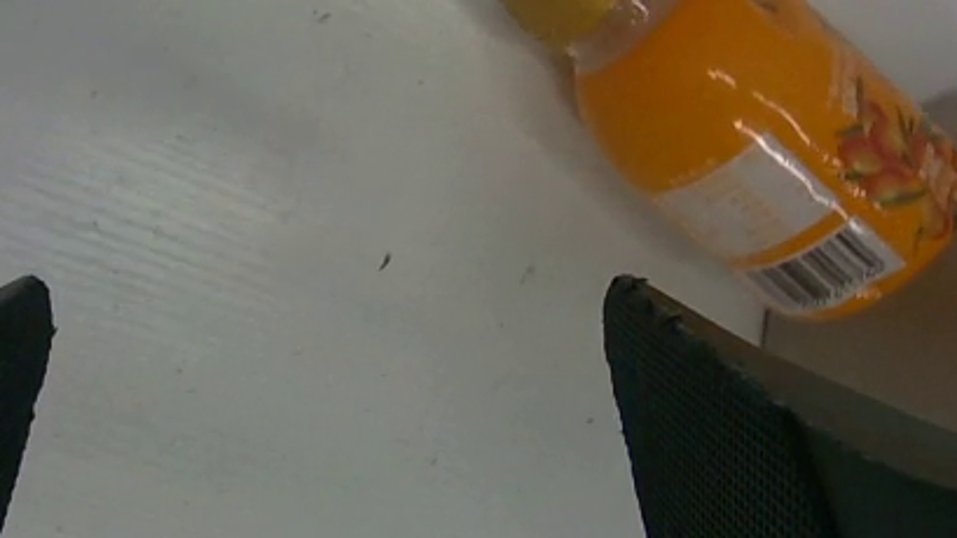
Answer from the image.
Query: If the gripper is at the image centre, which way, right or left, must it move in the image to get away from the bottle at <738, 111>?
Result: Left
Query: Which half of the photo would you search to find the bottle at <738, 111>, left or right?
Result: Right
